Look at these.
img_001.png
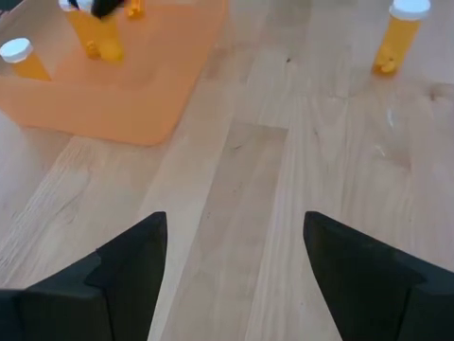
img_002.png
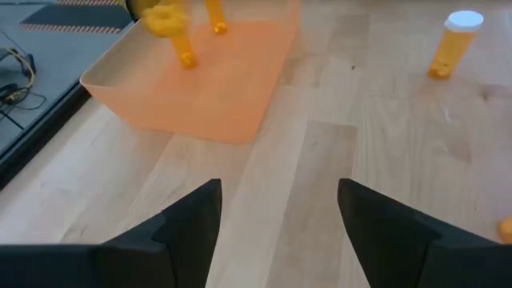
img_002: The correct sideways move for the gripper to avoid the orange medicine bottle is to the left.
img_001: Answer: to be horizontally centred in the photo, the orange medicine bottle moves left.
